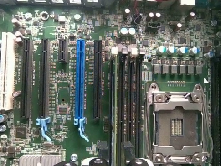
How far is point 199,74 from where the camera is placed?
0.733 ft

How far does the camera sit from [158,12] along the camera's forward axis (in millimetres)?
221

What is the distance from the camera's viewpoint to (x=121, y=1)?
0.695ft

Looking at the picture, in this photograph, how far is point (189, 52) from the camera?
222 mm

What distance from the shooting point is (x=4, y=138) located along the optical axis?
203mm

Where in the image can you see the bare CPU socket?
[178, 125]

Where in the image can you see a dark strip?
[120,104]

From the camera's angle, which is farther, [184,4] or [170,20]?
[170,20]

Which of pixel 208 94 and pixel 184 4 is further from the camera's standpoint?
pixel 208 94

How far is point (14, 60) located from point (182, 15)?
211mm

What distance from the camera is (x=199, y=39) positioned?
22.5 centimetres

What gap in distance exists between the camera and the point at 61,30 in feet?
0.697

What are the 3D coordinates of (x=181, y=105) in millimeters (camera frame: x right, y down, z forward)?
(84, 26, 213)

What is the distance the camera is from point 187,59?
0.223 meters

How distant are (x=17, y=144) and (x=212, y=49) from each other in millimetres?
262

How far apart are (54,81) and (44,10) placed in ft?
0.284

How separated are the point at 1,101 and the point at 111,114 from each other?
0.123 meters

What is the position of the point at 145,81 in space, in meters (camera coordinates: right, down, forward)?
(0.042, -0.002, 0.218)
